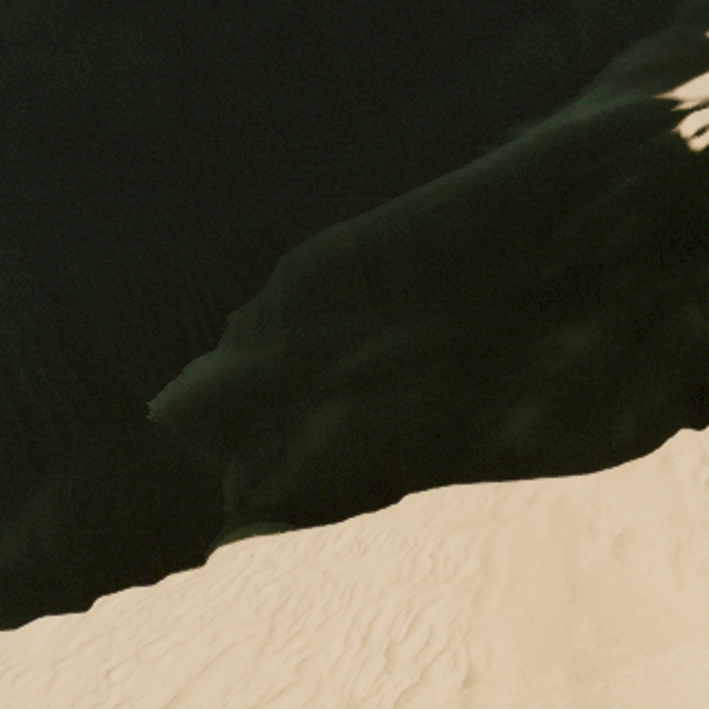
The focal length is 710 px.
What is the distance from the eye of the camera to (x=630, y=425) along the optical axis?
44.2 ft

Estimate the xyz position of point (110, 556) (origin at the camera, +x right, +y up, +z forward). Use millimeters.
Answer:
(-7730, -6427, 21582)

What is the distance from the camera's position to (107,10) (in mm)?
20144

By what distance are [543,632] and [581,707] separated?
11.5 ft

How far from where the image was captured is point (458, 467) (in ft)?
48.5

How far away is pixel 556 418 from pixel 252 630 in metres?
7.93

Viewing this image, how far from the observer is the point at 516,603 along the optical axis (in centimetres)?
698

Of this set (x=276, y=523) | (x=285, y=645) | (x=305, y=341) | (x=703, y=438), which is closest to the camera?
(x=703, y=438)

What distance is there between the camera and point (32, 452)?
23128 millimetres

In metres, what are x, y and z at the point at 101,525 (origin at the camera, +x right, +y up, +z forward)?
(-7.97, -5.42, 21.54)

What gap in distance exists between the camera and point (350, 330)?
17353mm

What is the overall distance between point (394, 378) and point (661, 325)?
18.2 ft

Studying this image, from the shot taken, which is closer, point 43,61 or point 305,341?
point 305,341

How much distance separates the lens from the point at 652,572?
5.77m

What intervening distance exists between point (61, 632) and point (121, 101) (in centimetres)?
1642

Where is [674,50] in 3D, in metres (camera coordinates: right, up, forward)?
(7.13, 6.73, 16.97)

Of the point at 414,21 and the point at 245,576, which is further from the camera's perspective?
the point at 414,21

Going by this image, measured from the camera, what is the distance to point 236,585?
10.6 metres

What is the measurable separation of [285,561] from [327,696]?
387 cm

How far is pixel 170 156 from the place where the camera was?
21890 mm

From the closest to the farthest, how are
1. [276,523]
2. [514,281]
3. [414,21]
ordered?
[276,523] < [514,281] < [414,21]

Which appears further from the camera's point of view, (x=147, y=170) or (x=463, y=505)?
(x=147, y=170)

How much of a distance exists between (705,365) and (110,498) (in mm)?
17106
